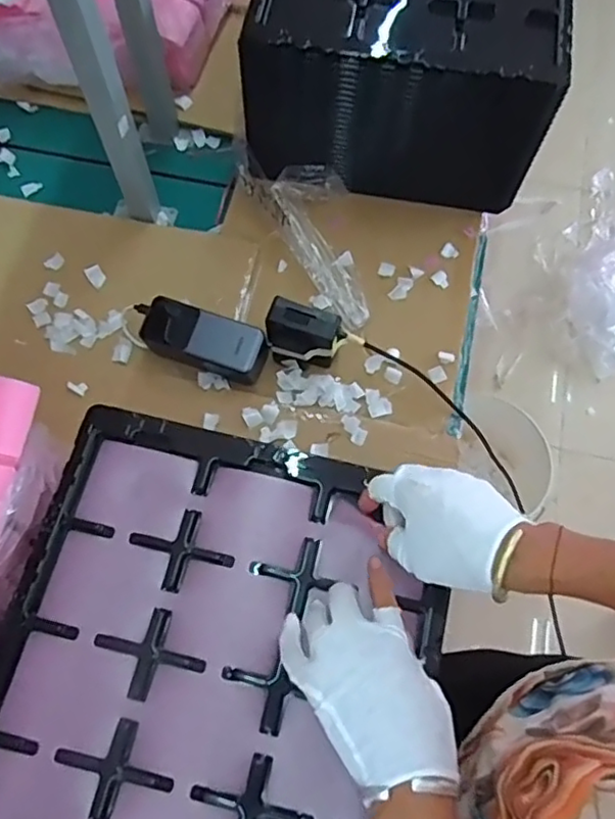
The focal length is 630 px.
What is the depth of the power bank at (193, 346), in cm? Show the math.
Opposite edges: (134, 307), (267, 356)
Real size ≈ 15.7 cm
Size in the image = √((267 - 134)² + (356 - 307)²) = 142 px
Depth = focal length · real size / size in the image = 630 · 15.7 / 142 = 69.7 cm
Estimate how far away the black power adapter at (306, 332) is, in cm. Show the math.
Opposite edges: (266, 315), (345, 338)
Real size ≈ 9.0 cm
Size in the image = √((345 - 266)² + (338 - 315)²) = 82 px
Depth = focal length · real size / size in the image = 630 · 9.0 / 82 = 69.1 cm
